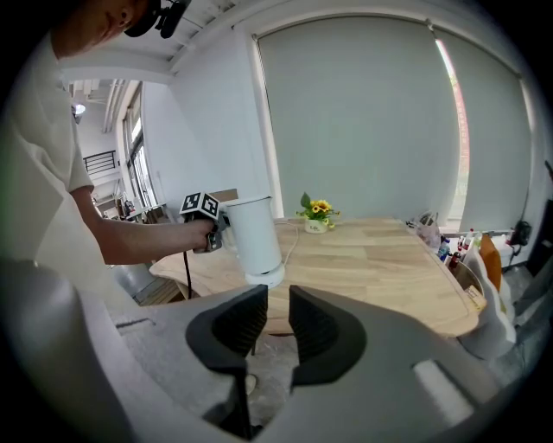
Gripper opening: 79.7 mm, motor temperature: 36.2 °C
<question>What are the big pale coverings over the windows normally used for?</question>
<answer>They are blinds, used to block sunlight and give privacy.</answer>
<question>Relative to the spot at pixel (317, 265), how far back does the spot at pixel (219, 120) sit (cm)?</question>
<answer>50.0 centimetres</answer>
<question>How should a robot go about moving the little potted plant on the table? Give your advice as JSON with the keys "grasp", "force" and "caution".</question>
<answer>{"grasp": "hold it by the pot", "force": "gentle", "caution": "keep it upright and avoid squeezing the flowers or leaves"}</answer>
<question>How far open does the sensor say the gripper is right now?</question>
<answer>79.7 mm</answer>
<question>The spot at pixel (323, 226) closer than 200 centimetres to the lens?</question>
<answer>Yes</answer>
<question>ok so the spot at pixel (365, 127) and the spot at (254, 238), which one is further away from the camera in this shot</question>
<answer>The spot at pixel (365, 127)</answer>
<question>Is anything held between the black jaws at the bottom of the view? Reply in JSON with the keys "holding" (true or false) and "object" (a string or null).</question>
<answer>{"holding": false, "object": null}</answer>
